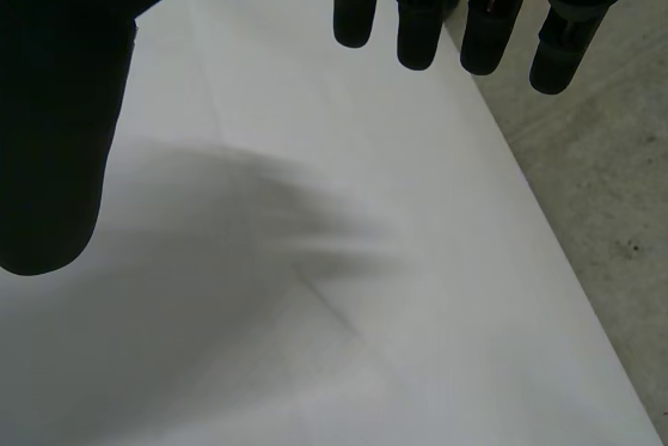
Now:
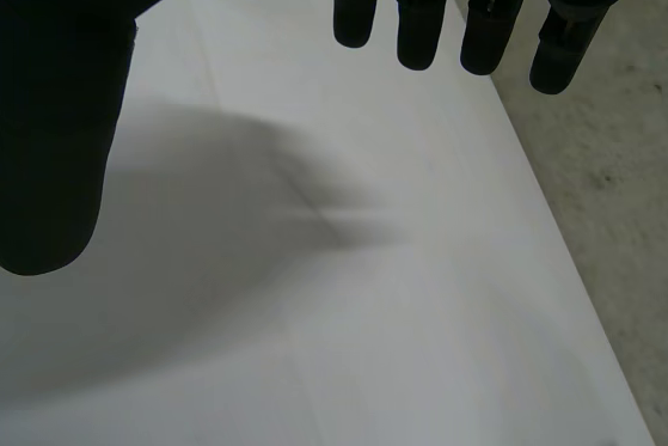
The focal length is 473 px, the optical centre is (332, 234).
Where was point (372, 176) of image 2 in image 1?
[395, 269]
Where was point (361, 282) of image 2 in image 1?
[387, 389]
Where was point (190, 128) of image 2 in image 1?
[214, 242]
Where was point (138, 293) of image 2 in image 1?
[157, 431]
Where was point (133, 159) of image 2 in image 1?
[157, 282]
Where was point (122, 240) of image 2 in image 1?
[143, 373]
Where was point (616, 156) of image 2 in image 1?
[643, 225]
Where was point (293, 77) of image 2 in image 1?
[315, 174]
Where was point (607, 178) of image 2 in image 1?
[635, 247]
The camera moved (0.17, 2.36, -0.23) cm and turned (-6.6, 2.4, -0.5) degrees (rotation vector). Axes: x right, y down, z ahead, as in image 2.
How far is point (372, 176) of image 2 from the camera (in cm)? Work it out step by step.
Match in image 1: (395, 269)
Lens distortion: small
With the camera's turn undone = (395, 269) rotated by (6.6, -2.4, 0.5) degrees = (375, 215)
Parallax in y = 215 - 176 = 39 px
Pixels from centre = 215 - 234 = -19 px
Depth = (focal length * move down - pixels from centre * move ahead) / parallax = (473 * 2.36 - (-19) * (-0.23)) / 39 = (1116.28 - 4.37) / 39 = 1111.91 / 39 = 28.5 cm
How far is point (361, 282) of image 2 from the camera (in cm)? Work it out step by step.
Match in image 1: (387, 389)
Lens distortion: small
With the camera's turn undone = (387, 389) rotated by (6.6, -2.4, 0.5) degrees = (365, 331)
Parallax in y = 331 - 282 = 49 px
Pixels from centre = 331 - 234 = 97 px
Depth = (focal length * move down - pixels from centre * move ahead) / parallax = (473 * 2.36 - 97 * (-0.23)) / 49 = (1116.28 - (-22.31)) / 49 = 1138.59 / 49 = 23.2 cm
